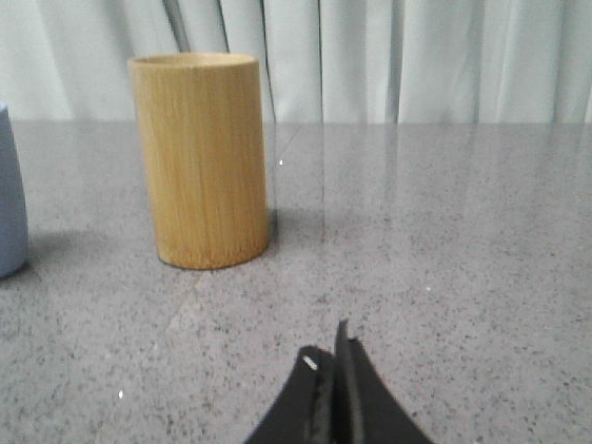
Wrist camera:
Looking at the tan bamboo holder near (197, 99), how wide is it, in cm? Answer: I'd put it at 7.6 cm.
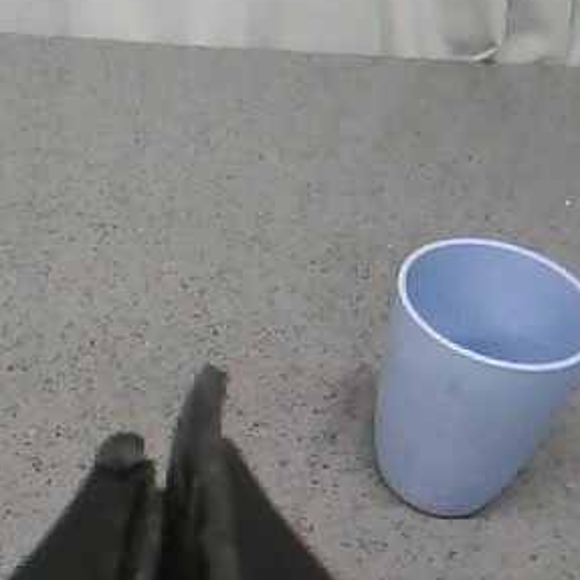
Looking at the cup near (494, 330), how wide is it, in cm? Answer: I'd put it at 7.0 cm.
